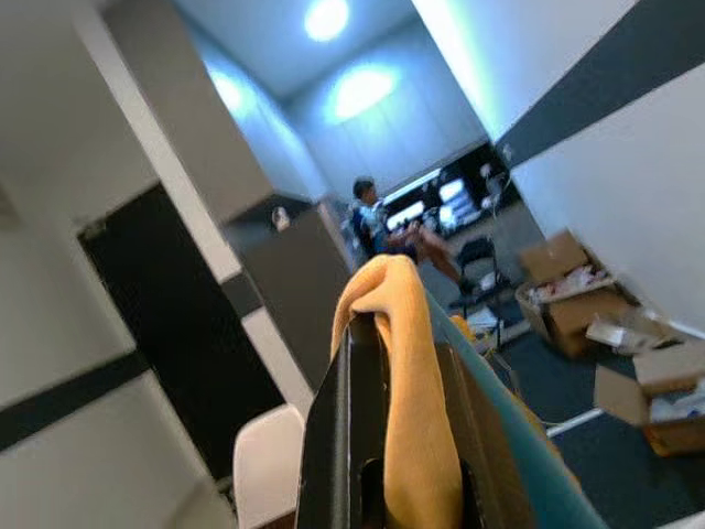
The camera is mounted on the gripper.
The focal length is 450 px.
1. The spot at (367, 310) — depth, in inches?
3.7 inches
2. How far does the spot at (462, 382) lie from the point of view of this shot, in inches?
2.9 inches
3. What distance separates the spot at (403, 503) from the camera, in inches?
2.3 inches
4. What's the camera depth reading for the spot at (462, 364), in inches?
3.0 inches
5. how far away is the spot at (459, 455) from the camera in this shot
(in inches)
2.7 inches
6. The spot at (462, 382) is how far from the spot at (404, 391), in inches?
0.4 inches
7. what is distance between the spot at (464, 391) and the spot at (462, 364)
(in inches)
0.2 inches
